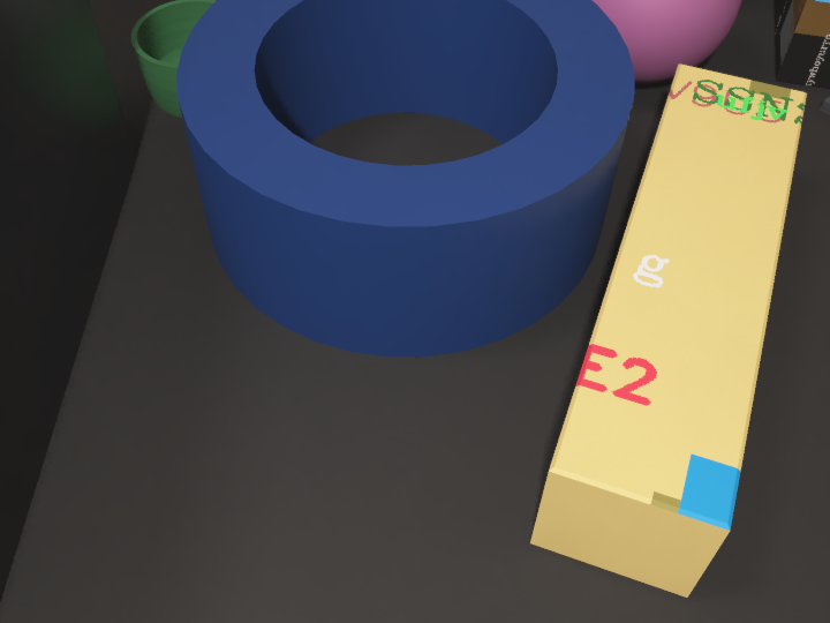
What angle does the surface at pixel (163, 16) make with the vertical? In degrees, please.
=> 1°
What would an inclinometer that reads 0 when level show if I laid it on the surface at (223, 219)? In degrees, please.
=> 89°
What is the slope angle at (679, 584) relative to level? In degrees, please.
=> 90°
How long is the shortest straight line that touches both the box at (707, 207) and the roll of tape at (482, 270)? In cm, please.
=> 0.7 centimeters
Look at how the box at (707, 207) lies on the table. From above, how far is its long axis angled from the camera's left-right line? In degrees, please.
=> 70°
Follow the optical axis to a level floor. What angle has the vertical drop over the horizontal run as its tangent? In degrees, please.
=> 52°
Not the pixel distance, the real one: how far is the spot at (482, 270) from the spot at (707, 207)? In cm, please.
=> 5.7 centimeters
